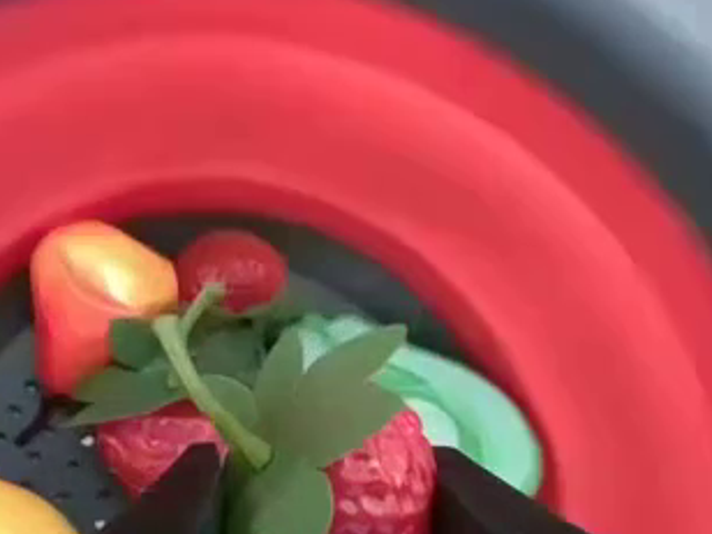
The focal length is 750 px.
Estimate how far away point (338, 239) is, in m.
0.168
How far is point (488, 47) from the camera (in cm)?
12.6
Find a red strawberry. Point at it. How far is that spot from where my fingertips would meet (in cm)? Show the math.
Where the fingertips would meet: pixel (325, 476), depth ~ 10.9 cm
Red strawberry: pixel (230, 257), depth ~ 16.0 cm
Ahead = object depth - fingertip depth = 16.0 - 10.9 = 5.1 cm
Right of the fingertips ~ -1.5 cm
Down from the fingertips ~ -3.8 cm
Distance = sqrt(ahead**2 + right**2 + down**2) = sqrt(5.1**2 + (-1.5)**2 + (-3.8)**2) = 6.5 cm
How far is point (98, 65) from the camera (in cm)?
12.8
